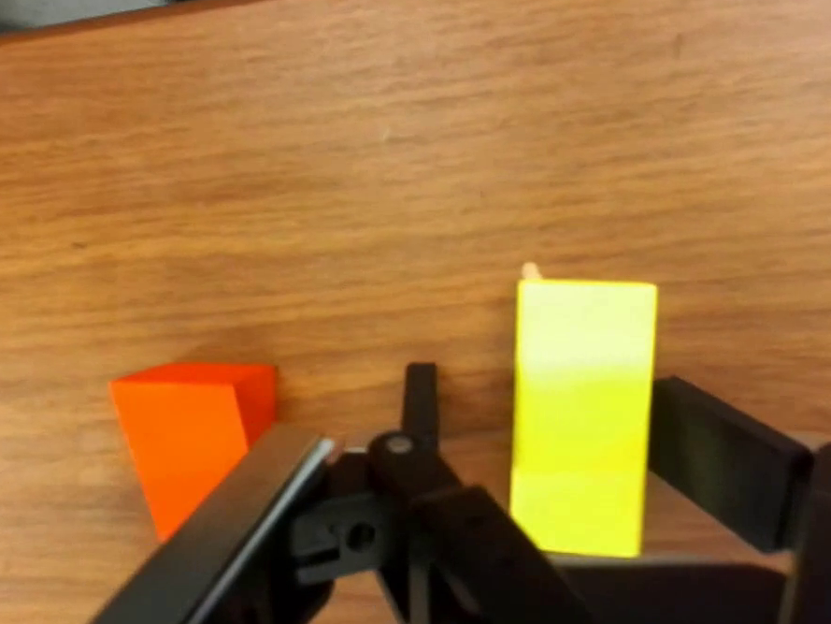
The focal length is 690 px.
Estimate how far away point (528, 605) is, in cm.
7.3
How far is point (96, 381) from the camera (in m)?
0.183
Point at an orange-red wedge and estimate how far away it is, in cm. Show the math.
Position in the image: (183, 422)
Edges: (132, 462), (275, 416)
Size in the image = sqrt((275 - 132)**2 + (462 - 416)**2) = 150 px
Physical size ~ 3.5 cm
Depth = focal length * physical size / size in the image = 690 * 3.5 / 150 = 16.1 cm
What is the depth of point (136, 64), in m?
0.172
